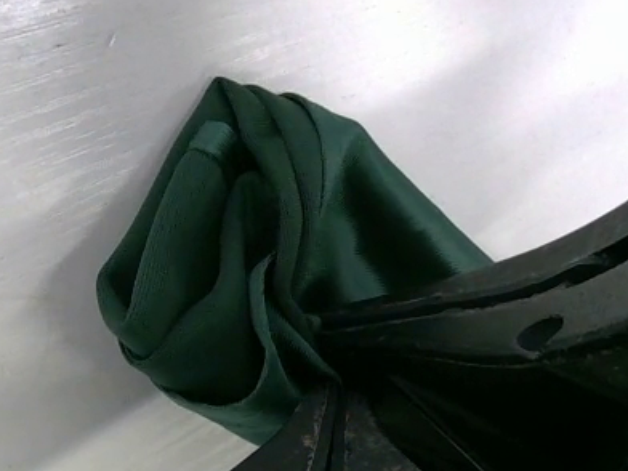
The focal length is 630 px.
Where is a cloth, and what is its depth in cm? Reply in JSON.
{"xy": [274, 220], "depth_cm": 14.7}
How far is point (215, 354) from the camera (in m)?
0.143
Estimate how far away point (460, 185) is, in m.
0.207
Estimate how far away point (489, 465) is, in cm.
13.0
